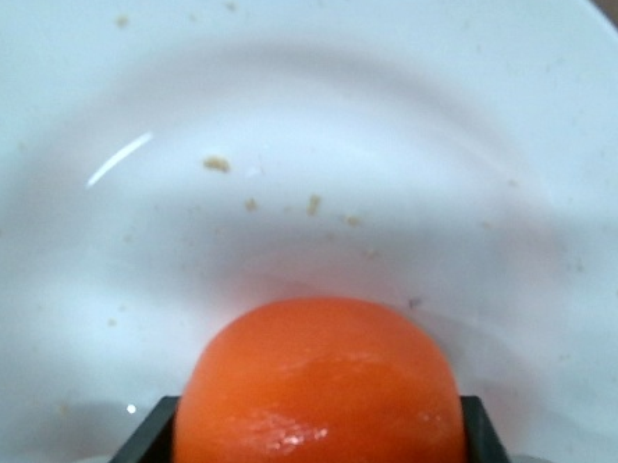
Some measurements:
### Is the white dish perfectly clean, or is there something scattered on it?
It isn't clean; there are small crumbs scattered on it.

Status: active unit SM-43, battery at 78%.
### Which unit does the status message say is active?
The active unit is SM-43.

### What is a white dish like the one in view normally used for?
Serving or holding food

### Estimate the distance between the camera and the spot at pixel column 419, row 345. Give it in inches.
5.3

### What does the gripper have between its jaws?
It has a smooth, shiny, rounded orange-red object that looks like a tomato.

